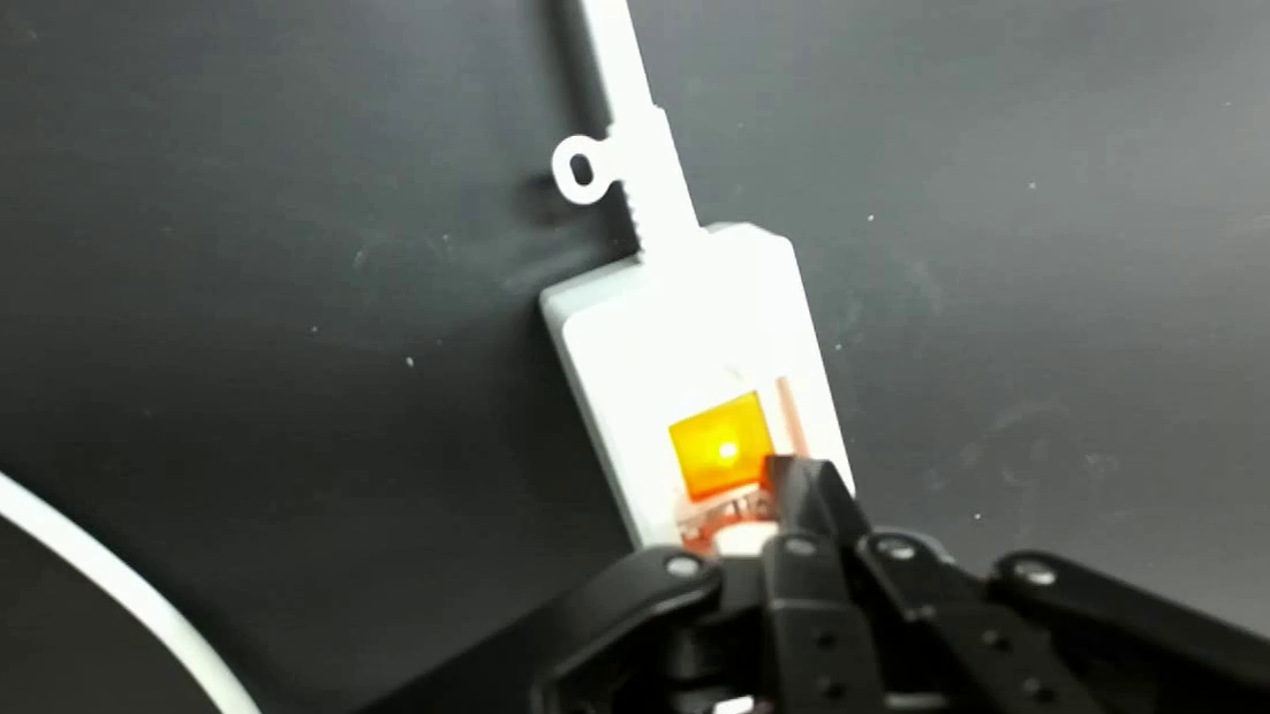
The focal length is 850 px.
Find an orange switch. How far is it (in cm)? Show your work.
Location: (717, 446)
Edge pixels: (678, 462), (768, 432)
Size in the image = sqrt((768 - 678)^2 + (462 - 432)^2) = 95 px
Physical size: about 2.1 cm
Depth = focal length * physical size / size in the image = 850 * 2.1 / 95 = 18.8 cm
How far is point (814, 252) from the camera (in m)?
0.22
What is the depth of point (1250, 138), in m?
0.24
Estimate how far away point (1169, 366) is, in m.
0.26
